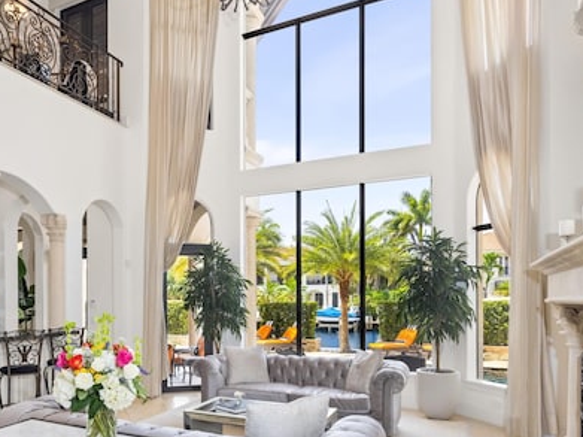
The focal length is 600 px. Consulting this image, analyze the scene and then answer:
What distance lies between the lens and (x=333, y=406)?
5.95 m

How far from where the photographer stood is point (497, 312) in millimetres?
7405

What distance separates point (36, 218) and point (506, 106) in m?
6.20

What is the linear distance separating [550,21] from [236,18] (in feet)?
15.2

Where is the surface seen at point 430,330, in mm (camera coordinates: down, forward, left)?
(1243, 6812, -1518)

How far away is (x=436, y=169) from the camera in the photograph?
767 centimetres

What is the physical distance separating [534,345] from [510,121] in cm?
230

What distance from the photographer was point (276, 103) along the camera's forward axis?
920 cm

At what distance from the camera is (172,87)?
840cm

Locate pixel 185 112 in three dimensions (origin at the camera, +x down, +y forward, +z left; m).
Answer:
(-1.51, 8.42, 1.52)

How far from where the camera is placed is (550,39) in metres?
6.32

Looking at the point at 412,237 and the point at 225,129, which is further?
the point at 225,129

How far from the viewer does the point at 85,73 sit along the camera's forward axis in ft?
26.1

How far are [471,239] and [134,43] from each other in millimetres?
5274

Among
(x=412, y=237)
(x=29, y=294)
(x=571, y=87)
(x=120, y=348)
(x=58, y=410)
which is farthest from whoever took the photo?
(x=29, y=294)

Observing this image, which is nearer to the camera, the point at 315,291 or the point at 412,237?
the point at 412,237

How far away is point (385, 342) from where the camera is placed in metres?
8.18

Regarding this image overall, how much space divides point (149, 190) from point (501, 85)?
4579mm

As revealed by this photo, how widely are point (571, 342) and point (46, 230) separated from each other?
18.3ft

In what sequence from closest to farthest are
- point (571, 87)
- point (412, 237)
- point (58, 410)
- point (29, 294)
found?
point (58, 410) < point (571, 87) < point (412, 237) < point (29, 294)

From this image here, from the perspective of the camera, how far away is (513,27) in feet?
21.4

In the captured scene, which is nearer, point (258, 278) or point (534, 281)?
point (534, 281)

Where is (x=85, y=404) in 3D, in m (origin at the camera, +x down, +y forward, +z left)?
(0.97, 2.97, 1.06)
